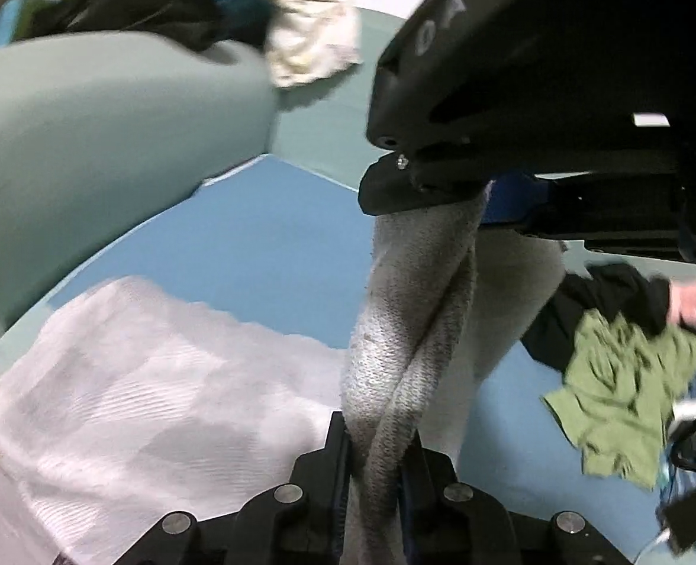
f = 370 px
Out of point (340, 52) and point (261, 282), closest to the camera is point (261, 282).
Out of point (219, 287) and point (461, 284), closest to the camera is point (461, 284).
Out of point (486, 532) and point (305, 271), closest to the camera is point (486, 532).
Going straight from point (623, 368) to point (461, 284) covers 49.5 centimeters.
